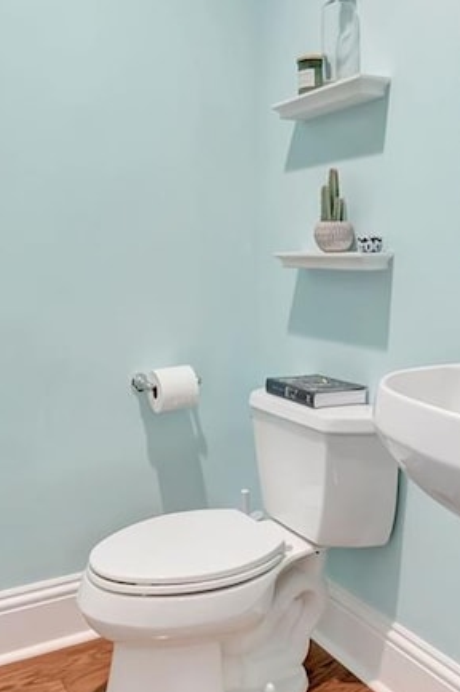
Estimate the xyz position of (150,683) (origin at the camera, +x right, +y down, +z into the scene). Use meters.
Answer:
(-0.16, 0.68, 1.61)

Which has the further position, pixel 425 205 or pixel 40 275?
pixel 40 275

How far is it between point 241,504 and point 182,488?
190 millimetres

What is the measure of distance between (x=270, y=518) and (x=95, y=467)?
1.65 feet

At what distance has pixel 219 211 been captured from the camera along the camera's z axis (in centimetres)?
218

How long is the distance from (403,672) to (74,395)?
41.0 inches

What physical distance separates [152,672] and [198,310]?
959 millimetres

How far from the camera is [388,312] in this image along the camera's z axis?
1.74 m

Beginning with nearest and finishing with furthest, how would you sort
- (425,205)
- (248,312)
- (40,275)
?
(425,205) < (40,275) < (248,312)

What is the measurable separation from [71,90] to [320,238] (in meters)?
0.79

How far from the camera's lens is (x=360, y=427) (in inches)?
65.9

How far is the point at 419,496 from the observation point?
1708mm

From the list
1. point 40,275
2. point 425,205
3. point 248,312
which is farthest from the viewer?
point 248,312

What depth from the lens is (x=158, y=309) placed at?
2.10 m

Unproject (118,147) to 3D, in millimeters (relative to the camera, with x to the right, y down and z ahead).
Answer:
(-316, -567, 1978)

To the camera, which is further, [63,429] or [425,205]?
[63,429]

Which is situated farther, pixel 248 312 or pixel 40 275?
pixel 248 312

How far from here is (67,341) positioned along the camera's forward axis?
198 centimetres

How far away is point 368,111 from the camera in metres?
1.74

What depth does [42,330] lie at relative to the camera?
6.38ft

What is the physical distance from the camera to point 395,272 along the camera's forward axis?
170 cm

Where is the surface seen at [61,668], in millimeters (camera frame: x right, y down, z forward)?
(-424, 790, 1959)

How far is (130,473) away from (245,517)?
446 mm
